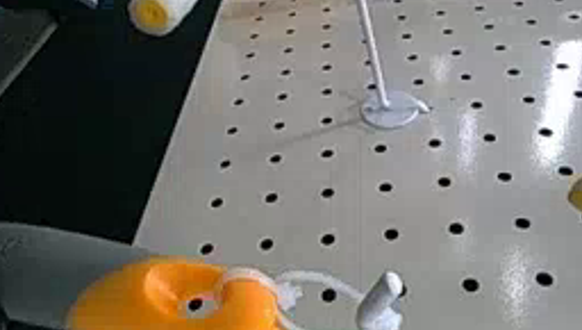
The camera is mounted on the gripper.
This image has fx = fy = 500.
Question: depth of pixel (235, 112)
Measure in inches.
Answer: Depth: 12.4 in.

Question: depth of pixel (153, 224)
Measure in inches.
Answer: Depth: 10.2 in.

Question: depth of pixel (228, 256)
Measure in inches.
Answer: Depth: 9.2 in.

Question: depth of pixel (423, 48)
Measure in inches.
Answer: Depth: 13.0 in.

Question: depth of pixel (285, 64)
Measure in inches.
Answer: Depth: 13.6 in.

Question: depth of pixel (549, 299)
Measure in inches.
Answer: Depth: 7.5 in.

